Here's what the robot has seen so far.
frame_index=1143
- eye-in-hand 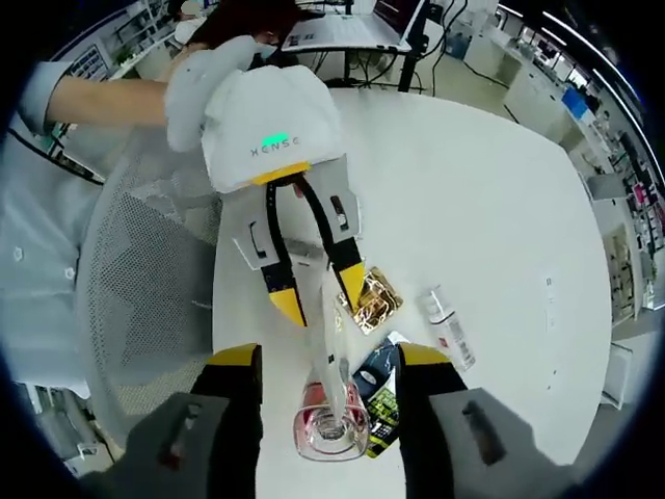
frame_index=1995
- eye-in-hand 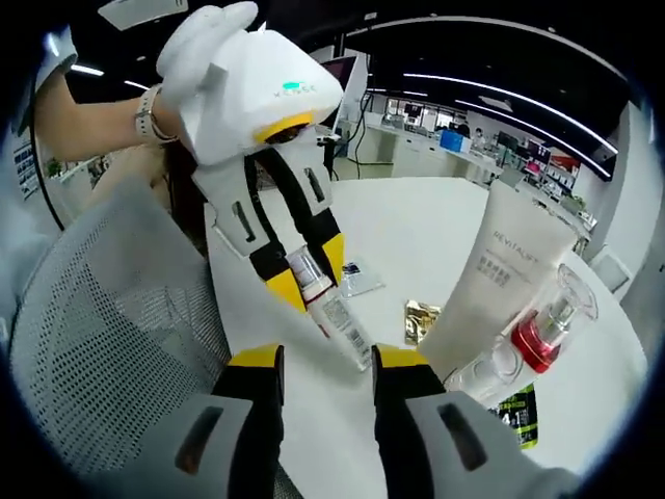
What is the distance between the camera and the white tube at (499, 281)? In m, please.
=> 0.10 m
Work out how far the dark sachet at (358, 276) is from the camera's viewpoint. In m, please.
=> 0.30 m
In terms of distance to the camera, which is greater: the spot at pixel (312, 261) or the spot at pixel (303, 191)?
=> The spot at pixel (312, 261)
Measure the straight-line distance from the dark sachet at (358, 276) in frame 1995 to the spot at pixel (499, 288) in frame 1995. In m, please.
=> 0.21 m
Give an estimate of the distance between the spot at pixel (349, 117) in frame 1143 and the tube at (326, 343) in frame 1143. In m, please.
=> 0.42 m
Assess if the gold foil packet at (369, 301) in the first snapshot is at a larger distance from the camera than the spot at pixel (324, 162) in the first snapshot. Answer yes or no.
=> Yes
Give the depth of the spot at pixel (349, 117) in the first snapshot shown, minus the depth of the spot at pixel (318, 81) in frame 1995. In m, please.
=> 0.31 m
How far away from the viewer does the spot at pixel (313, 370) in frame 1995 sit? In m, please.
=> 0.18 m
